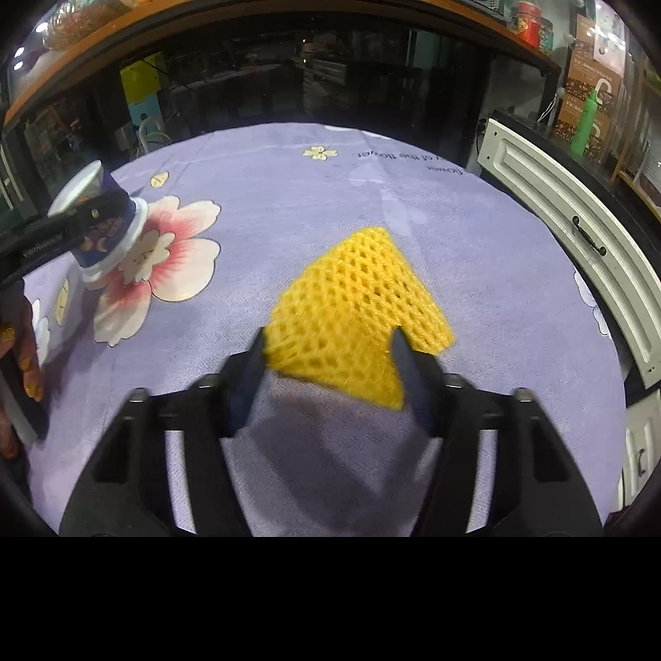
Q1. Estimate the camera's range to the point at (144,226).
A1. I'd estimate 19.8 centimeters.

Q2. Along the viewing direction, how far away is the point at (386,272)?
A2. Approximately 13.2 centimeters.

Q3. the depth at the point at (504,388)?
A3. Somewhere near 10.6 centimeters.

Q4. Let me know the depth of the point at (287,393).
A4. 11.3 centimeters, roughly.

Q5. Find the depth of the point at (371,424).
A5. Roughly 10.2 centimeters from the viewpoint.

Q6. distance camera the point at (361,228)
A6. That's 18.7 centimeters.

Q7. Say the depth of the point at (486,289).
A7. Somewhere near 14.9 centimeters.

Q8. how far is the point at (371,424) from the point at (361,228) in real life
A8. My estimate is 13.3 centimeters.

